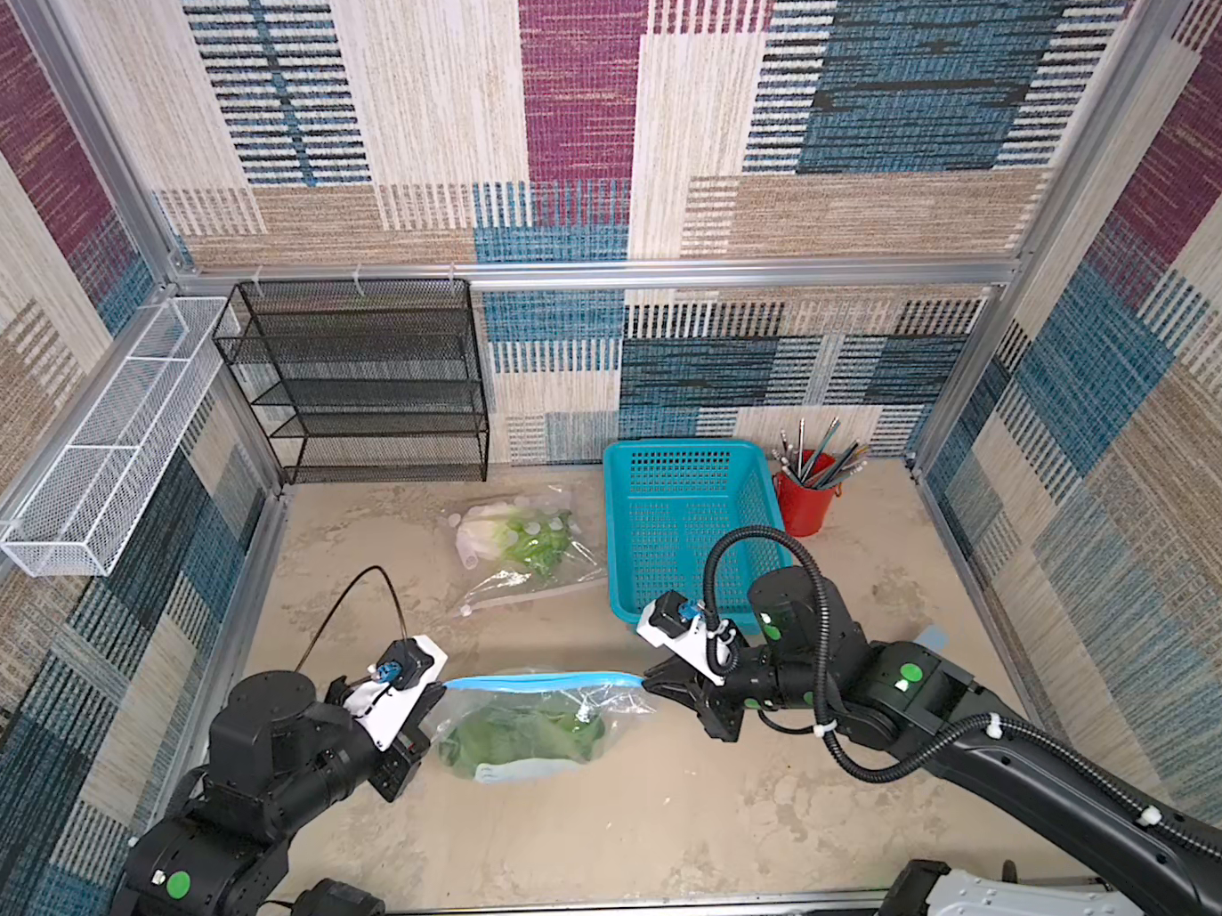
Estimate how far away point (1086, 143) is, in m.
0.82
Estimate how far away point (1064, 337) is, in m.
0.90
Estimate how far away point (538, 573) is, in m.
1.02
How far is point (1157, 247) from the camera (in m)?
0.75
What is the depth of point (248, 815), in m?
0.46
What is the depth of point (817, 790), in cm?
87.0
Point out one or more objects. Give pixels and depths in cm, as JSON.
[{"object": "black wire shelf rack", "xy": [393, 364], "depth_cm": 110.0}, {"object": "white wire mesh tray", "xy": [85, 513], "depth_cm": 71.8}, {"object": "red pen cup", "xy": [807, 504], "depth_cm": 109.4}]
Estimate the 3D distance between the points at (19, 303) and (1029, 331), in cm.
126.2
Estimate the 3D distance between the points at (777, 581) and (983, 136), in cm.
69.1
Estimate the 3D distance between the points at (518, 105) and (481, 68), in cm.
5.4
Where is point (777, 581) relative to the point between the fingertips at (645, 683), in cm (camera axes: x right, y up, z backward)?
9.6, 11.5, 13.6
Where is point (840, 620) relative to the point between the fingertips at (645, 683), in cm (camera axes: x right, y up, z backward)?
13.8, 8.6, 16.4
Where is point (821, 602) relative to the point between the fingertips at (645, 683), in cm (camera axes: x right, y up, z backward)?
11.7, 10.2, 17.9
